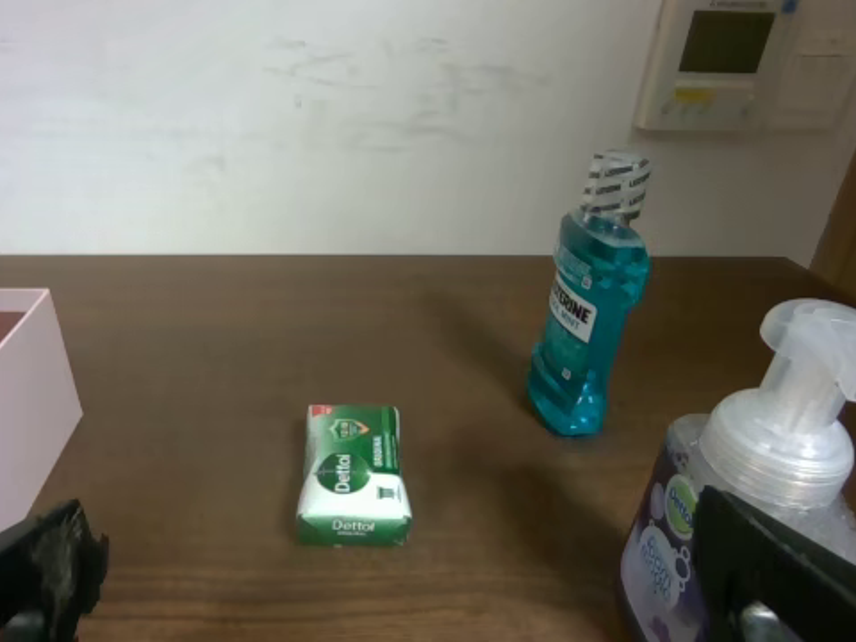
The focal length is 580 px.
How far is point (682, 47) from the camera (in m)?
0.548
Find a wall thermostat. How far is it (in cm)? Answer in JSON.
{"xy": [721, 36], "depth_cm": 54.6}
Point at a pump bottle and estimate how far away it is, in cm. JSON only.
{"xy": [764, 448], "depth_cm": 19.3}
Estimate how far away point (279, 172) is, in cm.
58.4
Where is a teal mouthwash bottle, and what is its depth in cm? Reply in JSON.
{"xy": [601, 255], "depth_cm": 32.8}
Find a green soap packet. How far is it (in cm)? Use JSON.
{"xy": [352, 514], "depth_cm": 28.4}
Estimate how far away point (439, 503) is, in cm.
32.5
